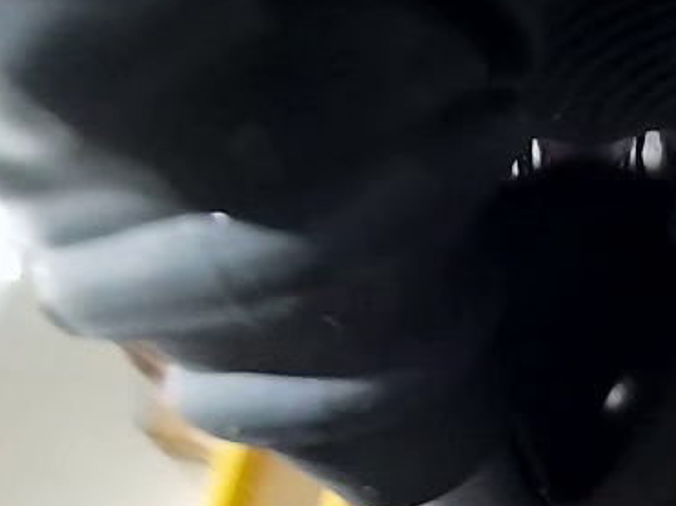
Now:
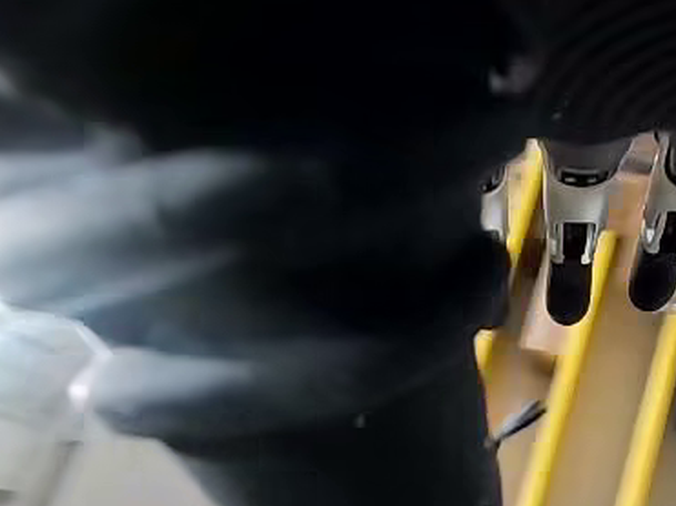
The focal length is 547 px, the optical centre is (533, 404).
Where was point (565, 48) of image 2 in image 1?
on the gripper
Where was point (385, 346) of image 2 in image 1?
on the gripper
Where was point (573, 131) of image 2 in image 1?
on the gripper
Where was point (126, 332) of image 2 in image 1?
on the gripper
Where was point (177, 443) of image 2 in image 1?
on the gripper
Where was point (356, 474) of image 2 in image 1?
on the gripper
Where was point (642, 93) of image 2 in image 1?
on the gripper
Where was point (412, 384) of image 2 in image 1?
on the gripper
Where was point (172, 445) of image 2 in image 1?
on the gripper
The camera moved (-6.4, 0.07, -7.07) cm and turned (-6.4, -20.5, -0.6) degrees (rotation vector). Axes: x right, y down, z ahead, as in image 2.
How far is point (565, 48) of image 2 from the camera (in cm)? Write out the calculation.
Match in image 1: it moves with the camera, so can't triangulate
Estimated depth ≈ 6.0 cm
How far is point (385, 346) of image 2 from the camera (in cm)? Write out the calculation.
Match in image 1: it moves with the camera, so can't triangulate
Estimated depth ≈ 7.0 cm
